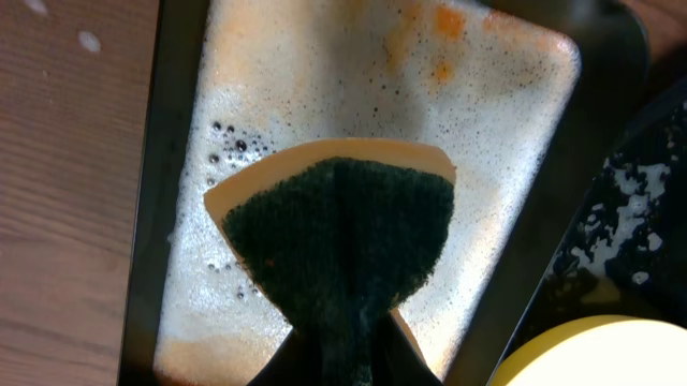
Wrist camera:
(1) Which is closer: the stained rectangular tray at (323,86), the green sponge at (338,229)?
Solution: green sponge
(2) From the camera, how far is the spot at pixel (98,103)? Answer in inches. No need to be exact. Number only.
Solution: 7
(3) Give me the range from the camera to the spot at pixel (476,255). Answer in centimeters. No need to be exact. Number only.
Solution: 20
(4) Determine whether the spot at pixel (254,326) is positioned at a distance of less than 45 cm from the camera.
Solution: Yes.
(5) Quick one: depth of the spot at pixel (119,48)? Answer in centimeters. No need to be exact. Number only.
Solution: 17
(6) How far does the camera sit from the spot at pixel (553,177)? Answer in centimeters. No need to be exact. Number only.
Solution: 17
